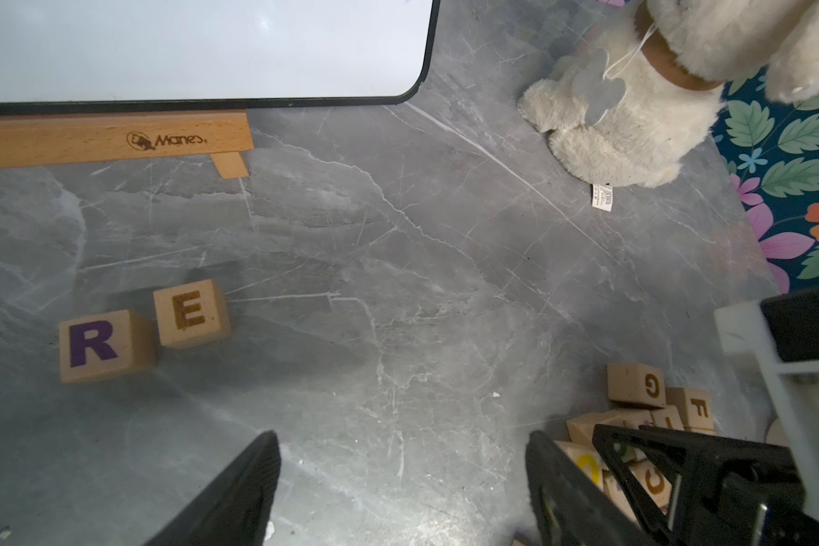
Operator: If the gripper stays where it is, which is farther from its fingertips, the light-wood letter block at [108, 342] or the whiteboard at [112, 51]?
1) the light-wood letter block
2) the whiteboard
Robot: 2
Operator: In the image, which vertical direction moves the gripper toward the wooden stand at [41, 131]?
1) up
2) down
Robot: 1
Operator: Please indicate whether the wooden stand at [41, 131] is to the left or right of the robot's gripper in the image.
1) left
2) right
Robot: 1
Operator: Would going 68 millimetres forward take the gripper's fingertips beyond the wooden stand at [41, 131]?
1) Yes
2) No
Robot: 2
